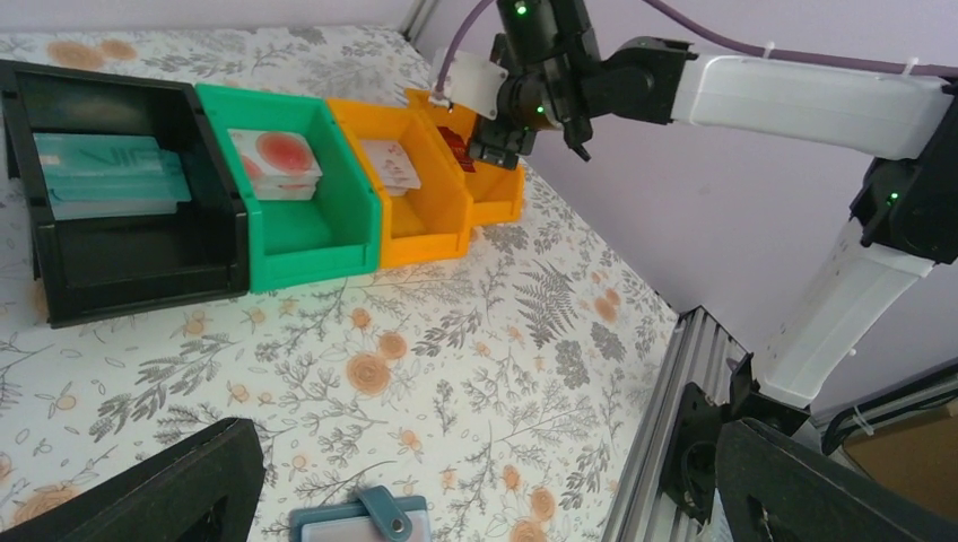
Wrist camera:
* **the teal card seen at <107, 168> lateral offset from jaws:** 30 cm to the left
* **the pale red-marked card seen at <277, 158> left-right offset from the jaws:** 20 cm to the left
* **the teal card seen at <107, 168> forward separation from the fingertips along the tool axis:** 30 cm
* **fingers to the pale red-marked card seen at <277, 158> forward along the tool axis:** 39 cm
